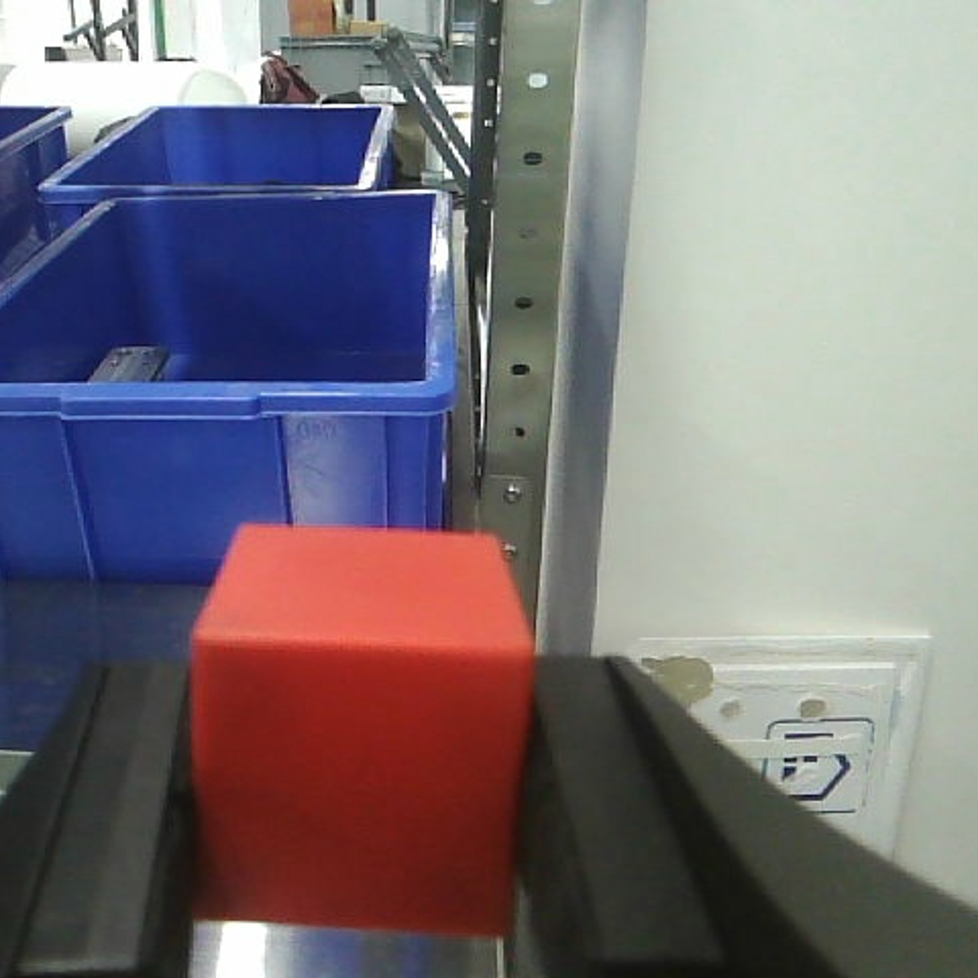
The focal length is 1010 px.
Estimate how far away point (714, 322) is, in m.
0.788
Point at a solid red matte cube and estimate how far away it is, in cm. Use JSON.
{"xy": [361, 657], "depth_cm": 9.0}
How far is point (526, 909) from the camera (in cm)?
9.8
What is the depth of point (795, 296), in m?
0.774
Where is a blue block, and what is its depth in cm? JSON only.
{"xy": [298, 310], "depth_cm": 100.9}
